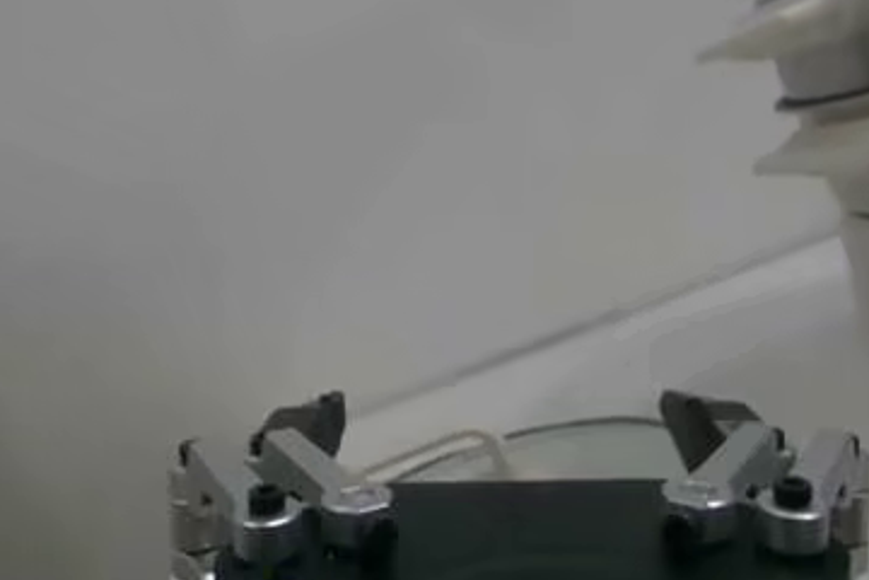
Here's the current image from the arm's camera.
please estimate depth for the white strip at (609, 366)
Roughly 60.0 centimeters.
